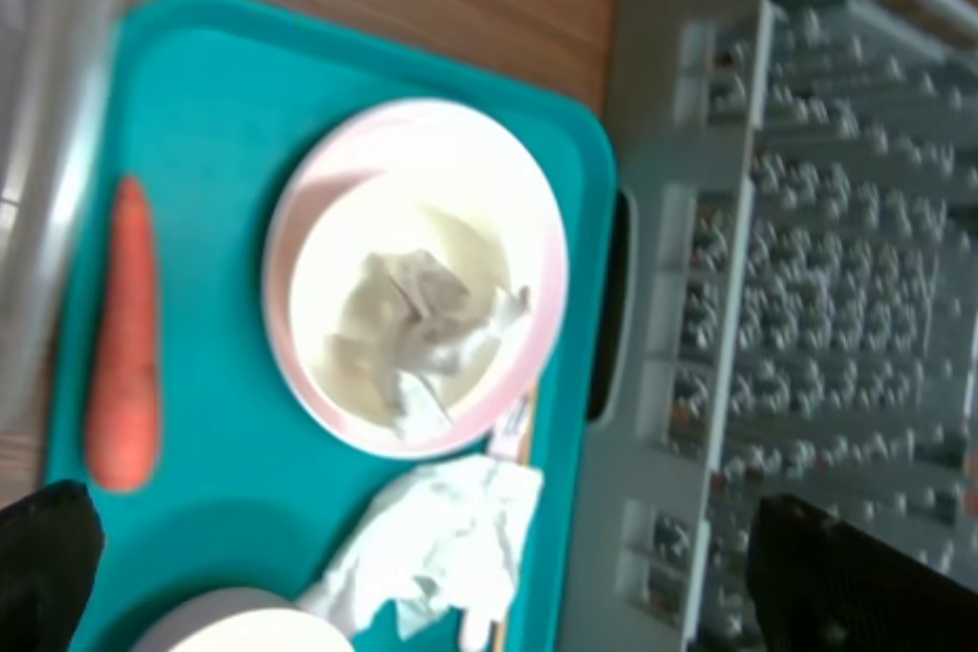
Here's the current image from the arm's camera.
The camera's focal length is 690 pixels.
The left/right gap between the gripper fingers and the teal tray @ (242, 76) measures 0.08 metres to the left.
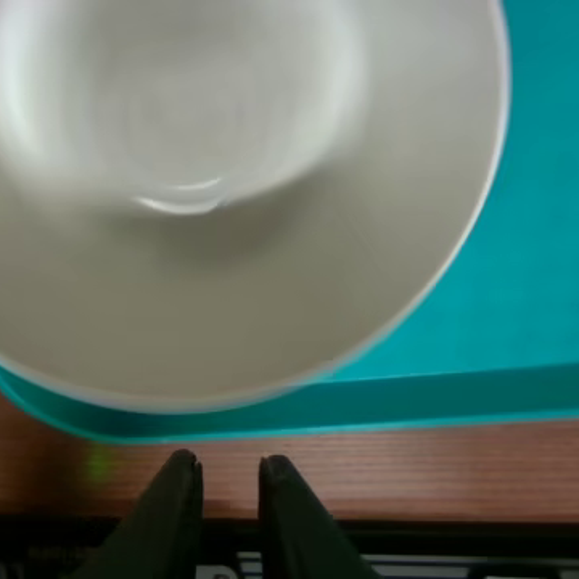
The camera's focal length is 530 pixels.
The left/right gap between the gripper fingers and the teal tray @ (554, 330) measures 0.12 metres to the right.
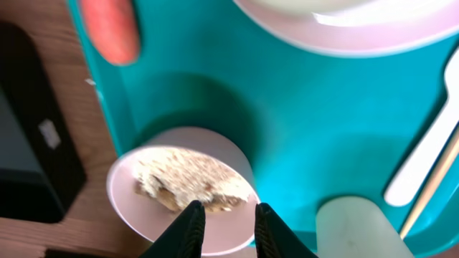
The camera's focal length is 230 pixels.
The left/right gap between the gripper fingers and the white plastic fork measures 0.14 metres to the right.
